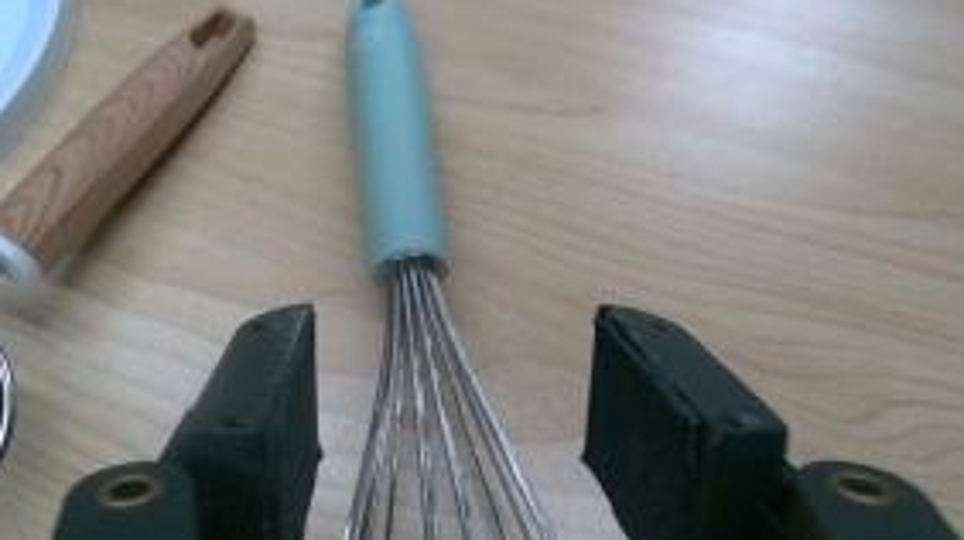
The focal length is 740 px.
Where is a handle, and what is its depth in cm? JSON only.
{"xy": [73, 186], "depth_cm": 20.2}
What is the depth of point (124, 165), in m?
0.214
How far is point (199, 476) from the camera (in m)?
0.076
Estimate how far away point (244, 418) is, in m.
0.078
